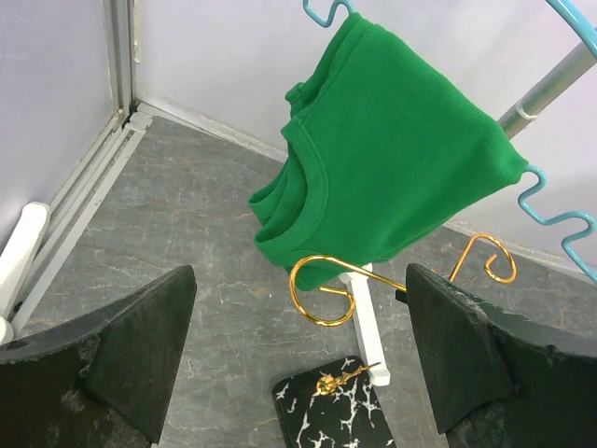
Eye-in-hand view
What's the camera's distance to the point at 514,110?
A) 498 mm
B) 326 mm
B
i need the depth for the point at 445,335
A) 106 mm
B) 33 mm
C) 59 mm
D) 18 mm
A
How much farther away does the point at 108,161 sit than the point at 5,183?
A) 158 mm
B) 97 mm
A
